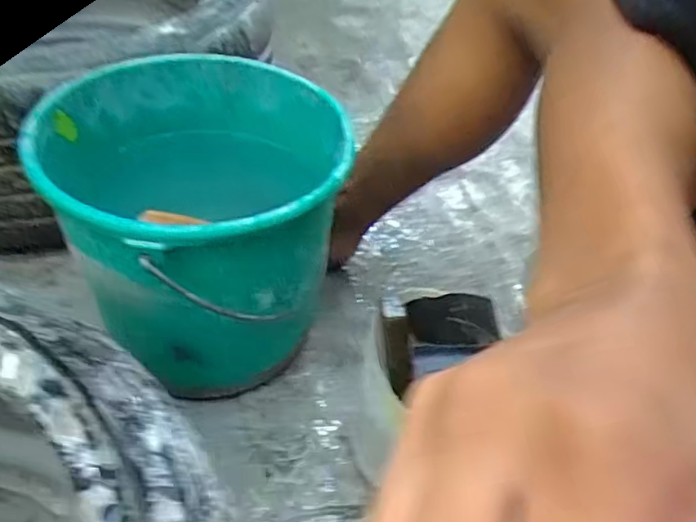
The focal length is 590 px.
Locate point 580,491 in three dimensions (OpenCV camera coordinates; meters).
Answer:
(0.043, 0.043, 0.110)

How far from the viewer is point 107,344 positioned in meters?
0.39

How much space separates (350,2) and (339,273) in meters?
0.86

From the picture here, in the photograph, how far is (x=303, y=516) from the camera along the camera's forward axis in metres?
0.54

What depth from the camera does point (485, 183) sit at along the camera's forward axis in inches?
36.87

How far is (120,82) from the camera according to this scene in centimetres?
58.3

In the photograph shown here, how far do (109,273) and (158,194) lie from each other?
0.16m

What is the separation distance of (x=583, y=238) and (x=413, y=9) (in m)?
1.31

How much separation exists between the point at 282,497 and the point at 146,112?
1.336 feet

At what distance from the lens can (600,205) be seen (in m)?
0.22

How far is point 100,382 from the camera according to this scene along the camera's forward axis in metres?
0.36

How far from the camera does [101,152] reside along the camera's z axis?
22.86 inches

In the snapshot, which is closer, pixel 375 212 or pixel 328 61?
pixel 375 212

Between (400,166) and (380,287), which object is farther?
(380,287)

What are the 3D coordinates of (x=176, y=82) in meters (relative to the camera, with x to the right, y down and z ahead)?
(-0.177, -0.185, 0.609)

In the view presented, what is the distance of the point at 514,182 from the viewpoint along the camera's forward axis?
3.125 ft

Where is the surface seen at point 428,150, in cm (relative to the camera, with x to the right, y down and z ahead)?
(8.5, -11.6, 62.0)

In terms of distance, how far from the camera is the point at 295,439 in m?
0.59

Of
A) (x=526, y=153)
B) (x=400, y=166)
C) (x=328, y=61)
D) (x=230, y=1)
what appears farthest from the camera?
(x=328, y=61)

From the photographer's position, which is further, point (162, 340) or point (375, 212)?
point (375, 212)

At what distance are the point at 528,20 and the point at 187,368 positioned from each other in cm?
45.0

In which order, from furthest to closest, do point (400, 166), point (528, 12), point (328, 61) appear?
point (328, 61) → point (400, 166) → point (528, 12)

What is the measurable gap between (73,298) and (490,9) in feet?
1.78
